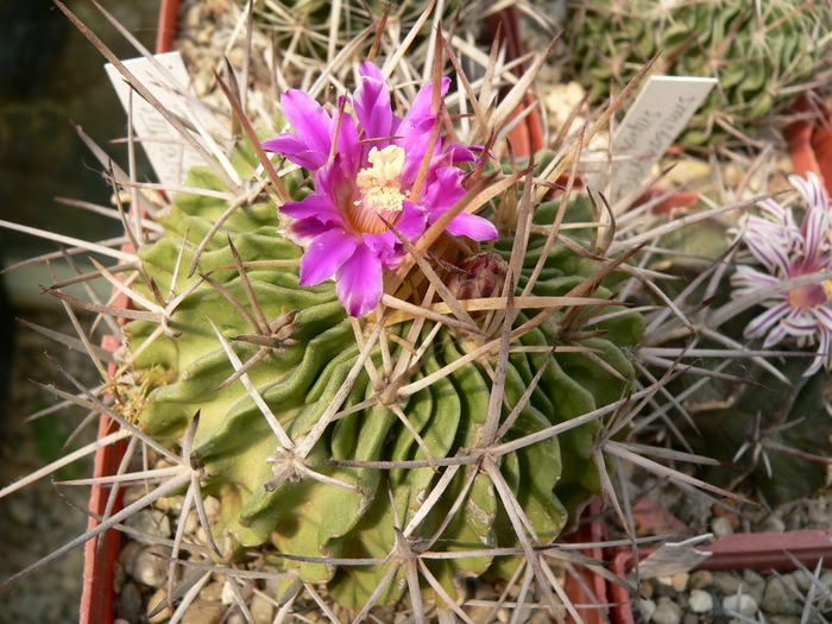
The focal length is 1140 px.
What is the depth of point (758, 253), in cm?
20.7
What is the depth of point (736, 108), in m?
0.260
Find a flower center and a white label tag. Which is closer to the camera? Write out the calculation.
Flower center: at (379, 190), depth ~ 14.1 cm
White label tag: at (152, 121), depth ~ 20.2 cm
Depths: 14.1 < 20.2
Closer to the camera: flower center
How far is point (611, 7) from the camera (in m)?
0.257
